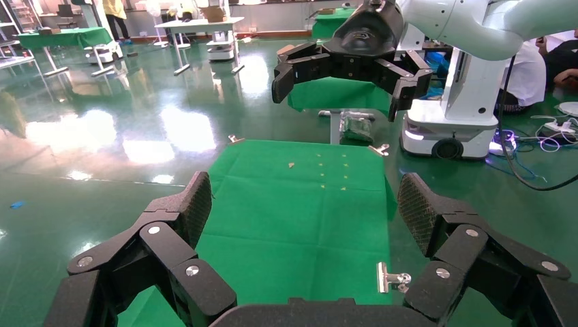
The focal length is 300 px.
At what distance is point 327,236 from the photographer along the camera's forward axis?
730 mm

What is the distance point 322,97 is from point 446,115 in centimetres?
86.8

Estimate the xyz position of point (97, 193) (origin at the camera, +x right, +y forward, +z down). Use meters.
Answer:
(-1.157, 1.769, 0.160)

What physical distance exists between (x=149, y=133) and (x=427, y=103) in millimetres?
2144

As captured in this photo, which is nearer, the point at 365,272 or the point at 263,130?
the point at 365,272

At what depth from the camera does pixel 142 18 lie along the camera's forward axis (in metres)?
5.470

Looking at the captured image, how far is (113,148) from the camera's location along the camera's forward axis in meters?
2.228

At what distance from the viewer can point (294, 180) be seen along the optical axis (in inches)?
36.26

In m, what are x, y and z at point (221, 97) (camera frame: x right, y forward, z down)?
(-0.721, 3.121, -0.732)

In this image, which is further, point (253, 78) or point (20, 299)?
point (253, 78)

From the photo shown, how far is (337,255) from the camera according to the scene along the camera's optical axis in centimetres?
68.3

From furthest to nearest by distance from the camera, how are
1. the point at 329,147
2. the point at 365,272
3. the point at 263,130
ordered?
the point at 263,130, the point at 329,147, the point at 365,272

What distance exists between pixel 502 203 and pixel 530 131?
118.8 centimetres

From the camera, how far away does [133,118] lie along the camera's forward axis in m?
2.686

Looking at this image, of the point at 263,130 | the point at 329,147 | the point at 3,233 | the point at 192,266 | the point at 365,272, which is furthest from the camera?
the point at 263,130

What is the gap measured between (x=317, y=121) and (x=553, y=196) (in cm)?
169.4

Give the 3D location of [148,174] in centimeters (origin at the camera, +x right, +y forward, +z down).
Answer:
(-93.2, 194.8, 4.6)

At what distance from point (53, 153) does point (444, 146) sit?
2723 mm

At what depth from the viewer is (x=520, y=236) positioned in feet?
4.484

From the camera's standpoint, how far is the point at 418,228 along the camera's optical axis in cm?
13.5

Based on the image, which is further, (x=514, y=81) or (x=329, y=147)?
(x=514, y=81)

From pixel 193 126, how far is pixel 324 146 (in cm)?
177.0

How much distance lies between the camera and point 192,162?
2070 mm
